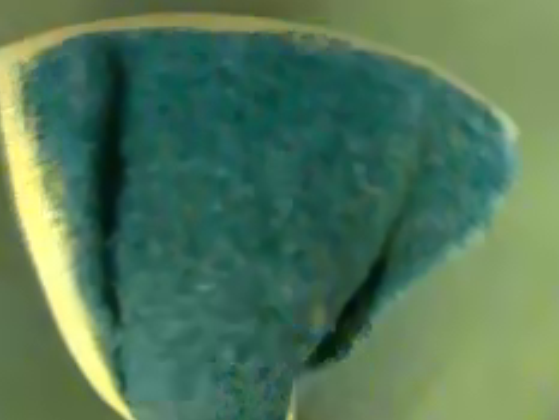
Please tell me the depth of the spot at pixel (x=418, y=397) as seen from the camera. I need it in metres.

0.131 m

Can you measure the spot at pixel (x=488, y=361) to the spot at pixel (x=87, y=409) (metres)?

0.066 m

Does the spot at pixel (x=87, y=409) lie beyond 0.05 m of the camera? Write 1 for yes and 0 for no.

1

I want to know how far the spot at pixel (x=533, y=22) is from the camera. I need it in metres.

0.131 m

